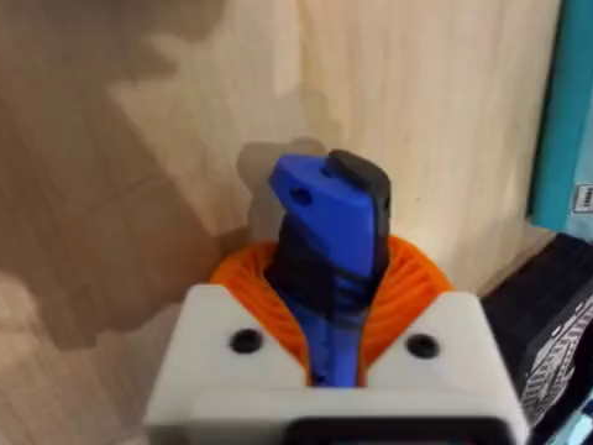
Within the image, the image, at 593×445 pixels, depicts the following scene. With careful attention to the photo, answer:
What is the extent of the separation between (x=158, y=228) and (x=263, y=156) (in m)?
0.05

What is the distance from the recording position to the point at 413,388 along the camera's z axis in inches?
3.91

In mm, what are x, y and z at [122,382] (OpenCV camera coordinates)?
(-67, 63, 182)

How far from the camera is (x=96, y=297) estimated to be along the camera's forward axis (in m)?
0.16

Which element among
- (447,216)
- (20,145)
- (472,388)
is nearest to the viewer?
(472,388)

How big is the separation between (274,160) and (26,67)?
86 millimetres

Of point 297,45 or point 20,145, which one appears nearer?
point 20,145

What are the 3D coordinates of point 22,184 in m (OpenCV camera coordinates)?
(-0.074, -0.010, 0.127)

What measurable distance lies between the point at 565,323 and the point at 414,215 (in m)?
0.21

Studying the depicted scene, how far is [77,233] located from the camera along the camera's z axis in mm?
142

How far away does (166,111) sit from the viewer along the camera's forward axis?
0.14m

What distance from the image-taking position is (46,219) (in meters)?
0.14

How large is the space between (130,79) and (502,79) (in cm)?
21.4

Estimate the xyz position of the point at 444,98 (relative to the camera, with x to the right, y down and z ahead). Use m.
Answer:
(0.076, -0.064, 0.228)

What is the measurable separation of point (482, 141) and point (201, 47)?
19.7cm

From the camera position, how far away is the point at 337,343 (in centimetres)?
16.8

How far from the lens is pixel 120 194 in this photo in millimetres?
145

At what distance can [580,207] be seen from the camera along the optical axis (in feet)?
1.11

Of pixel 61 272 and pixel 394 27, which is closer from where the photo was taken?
pixel 61 272

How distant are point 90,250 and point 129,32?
6.7 centimetres

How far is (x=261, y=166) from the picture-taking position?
0.17 metres

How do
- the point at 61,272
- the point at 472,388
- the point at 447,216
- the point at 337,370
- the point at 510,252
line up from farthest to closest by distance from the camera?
1. the point at 510,252
2. the point at 447,216
3. the point at 337,370
4. the point at 61,272
5. the point at 472,388
